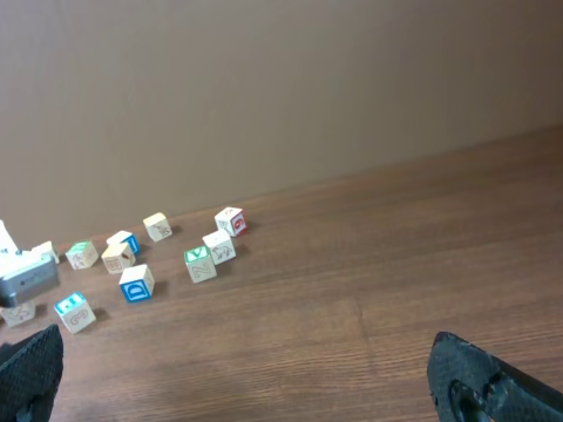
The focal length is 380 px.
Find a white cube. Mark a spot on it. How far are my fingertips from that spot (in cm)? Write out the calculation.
Where the fingertips would meet: pixel (245, 349), depth ≈ 9.5 cm
White cube: pixel (74, 310), depth ≈ 42.2 cm
Forward = object depth - fingertip depth = 42.2 - 9.5 = 32.7 cm
Right of the fingertips ≈ -19.1 cm
Down from the fingertips ≈ 7.7 cm
Distance = √(forward² + right² + down²) = √(32.7² + (-19.1)² + 7.7²) = 38.6 cm
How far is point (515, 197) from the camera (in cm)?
44.5
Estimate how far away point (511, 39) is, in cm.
53.3
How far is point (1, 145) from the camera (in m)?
0.600
